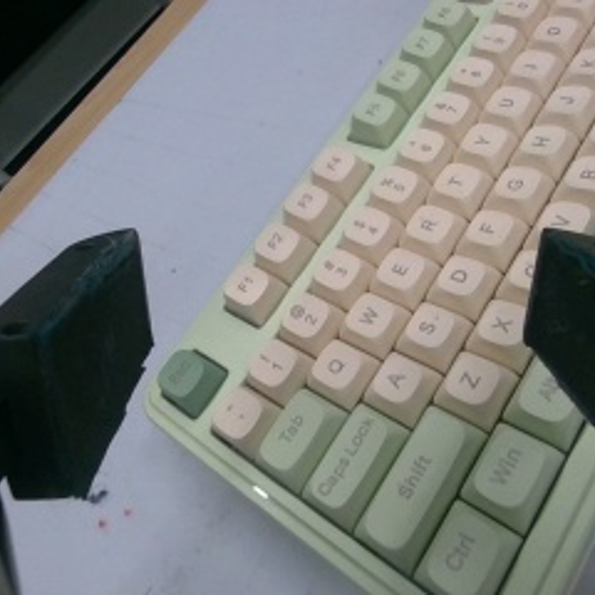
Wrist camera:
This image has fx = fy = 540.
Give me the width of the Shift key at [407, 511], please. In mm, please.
Around 17 millimetres

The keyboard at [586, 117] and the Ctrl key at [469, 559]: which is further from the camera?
The keyboard

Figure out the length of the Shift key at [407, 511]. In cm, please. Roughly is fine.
Around 4 centimetres

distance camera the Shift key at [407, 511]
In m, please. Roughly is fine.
Around 0.14 metres

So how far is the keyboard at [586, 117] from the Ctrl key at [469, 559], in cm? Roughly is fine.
Around 14 centimetres

